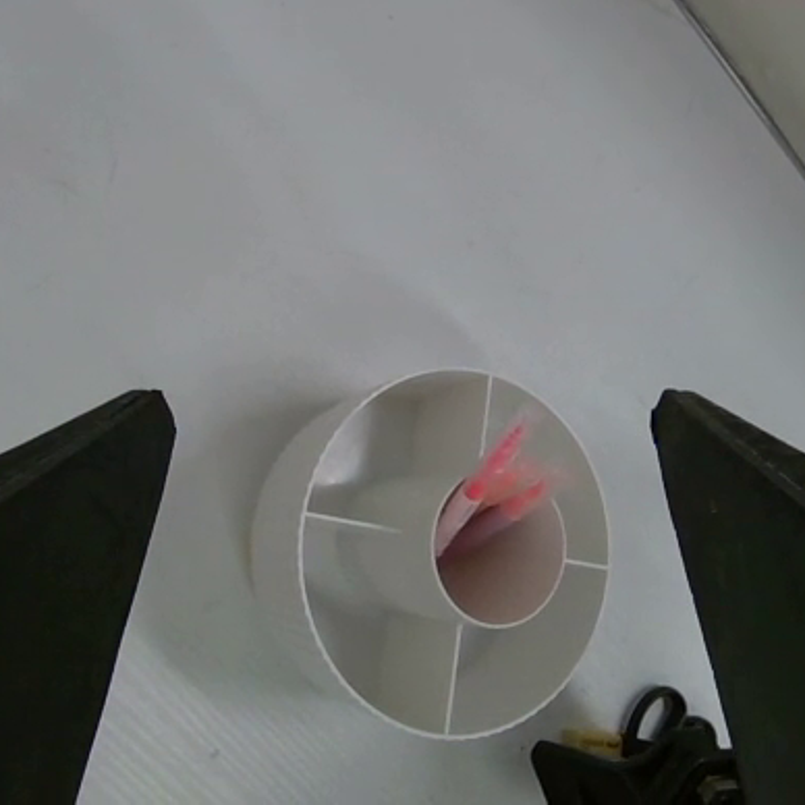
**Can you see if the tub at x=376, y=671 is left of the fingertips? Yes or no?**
Yes.

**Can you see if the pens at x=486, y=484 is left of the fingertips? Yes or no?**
No.

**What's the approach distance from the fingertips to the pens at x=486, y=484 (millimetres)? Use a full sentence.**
The remaining forward travel before the fingers are even with the pens at x=486, y=484 is 65mm.

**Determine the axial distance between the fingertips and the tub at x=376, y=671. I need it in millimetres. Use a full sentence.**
The remaining forward travel before the fingers are even with the tub at x=376, y=671 is 22mm.

